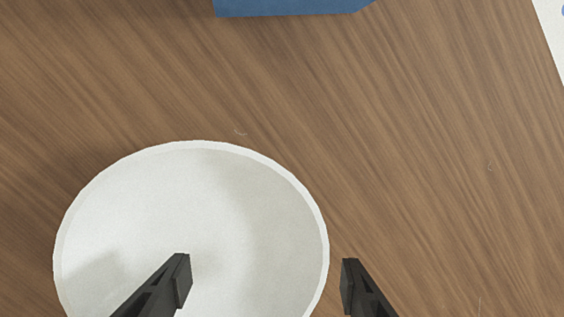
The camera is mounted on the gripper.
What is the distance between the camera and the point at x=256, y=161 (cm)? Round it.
About 12 centimetres

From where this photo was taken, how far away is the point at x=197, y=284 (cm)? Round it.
About 15 centimetres

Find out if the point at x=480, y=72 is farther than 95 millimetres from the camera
Yes

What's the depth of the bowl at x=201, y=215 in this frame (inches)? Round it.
About 6 inches

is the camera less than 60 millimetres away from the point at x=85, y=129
No

